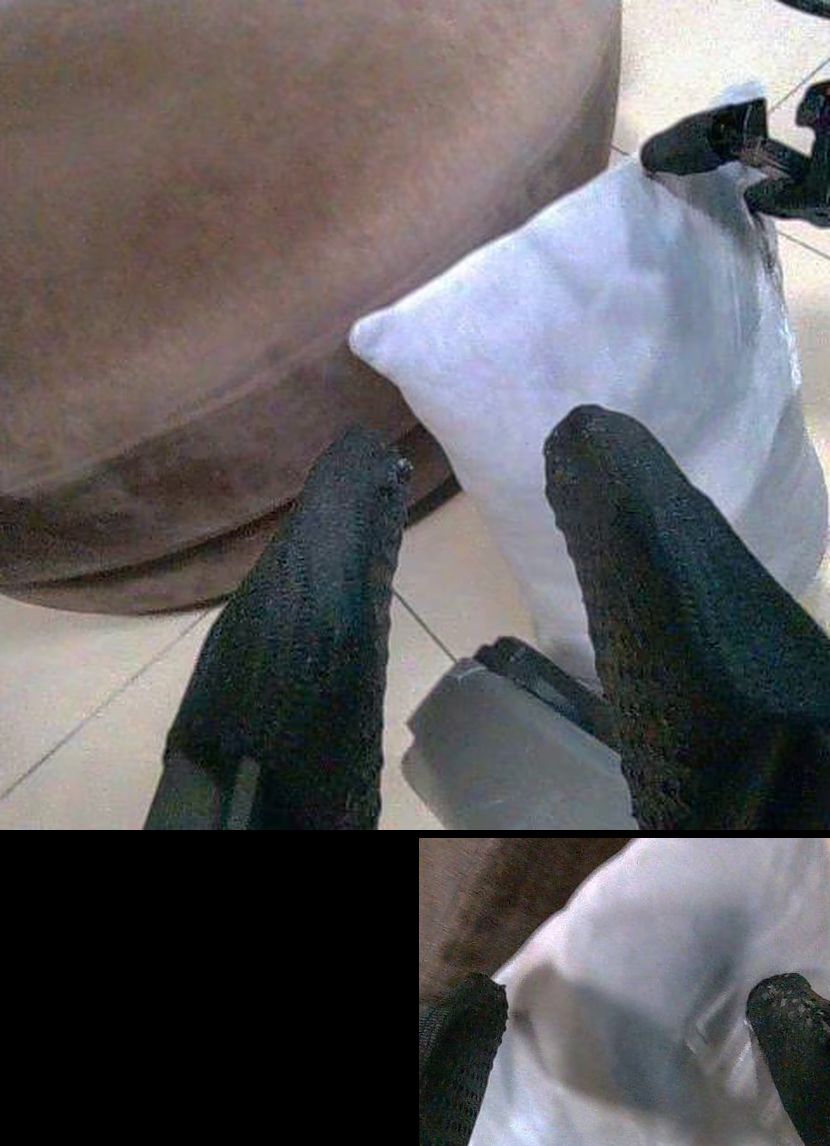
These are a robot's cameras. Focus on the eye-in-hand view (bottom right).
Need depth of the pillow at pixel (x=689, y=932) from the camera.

Its depth is about 10.2cm.

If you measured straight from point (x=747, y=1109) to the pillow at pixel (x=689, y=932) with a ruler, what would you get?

About 5.3cm.

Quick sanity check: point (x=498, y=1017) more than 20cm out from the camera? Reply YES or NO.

NO.

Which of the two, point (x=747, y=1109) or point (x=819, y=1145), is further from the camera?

It's point (x=747, y=1109).

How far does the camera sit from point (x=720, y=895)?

Roughly 10.1cm from the viewpoint.

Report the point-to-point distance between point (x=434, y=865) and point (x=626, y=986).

About 10.3cm apart.

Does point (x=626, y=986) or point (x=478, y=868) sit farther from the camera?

Point (x=478, y=868) is the farther one.

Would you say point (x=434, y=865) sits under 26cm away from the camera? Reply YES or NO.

YES.

